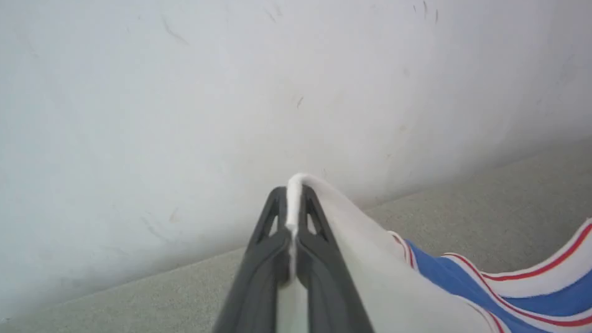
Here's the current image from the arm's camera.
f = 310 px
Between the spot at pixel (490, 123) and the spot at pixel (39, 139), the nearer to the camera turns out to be the spot at pixel (39, 139).
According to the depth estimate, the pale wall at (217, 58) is 316 mm from the camera.
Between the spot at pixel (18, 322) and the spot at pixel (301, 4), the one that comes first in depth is the spot at pixel (301, 4).
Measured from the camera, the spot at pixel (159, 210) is 423 mm away.
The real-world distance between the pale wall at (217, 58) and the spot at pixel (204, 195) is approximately 189 mm.
